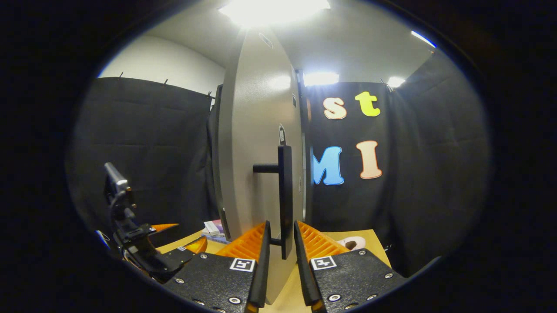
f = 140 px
From this vantage point, how far off is the black door handle @ (284, 195)?
(A) 44.2 cm
(B) 83.0 cm
(C) 23.5 cm
(D) 12.5 cm
Answer:
(D) 12.5 cm
I want to know how far the surface at (344, 157) is from the camera.
(A) 149.6 cm
(B) 81.8 cm
Answer:
(B) 81.8 cm
the depth at the surface at (330, 204)?
(A) 37.1 cm
(B) 80.5 cm
(C) 174.7 cm
(D) 379.1 cm
Answer:
(B) 80.5 cm
Quick one: depth of the surface at (192, 166)?
(A) 57.3 cm
(B) 166.0 cm
(C) 97.5 cm
(D) 282.5 cm
Answer:
(C) 97.5 cm
What's the depth of the surface at (218, 83) in this frame?
(A) 35.2 cm
(B) 74.1 cm
(C) 16.7 cm
(D) 156.1 cm
Answer:
(D) 156.1 cm
How much is the distance from the surface at (167, 118) to the surface at (389, 165)?
(A) 167.8 cm
(B) 321.8 cm
Answer:
(A) 167.8 cm
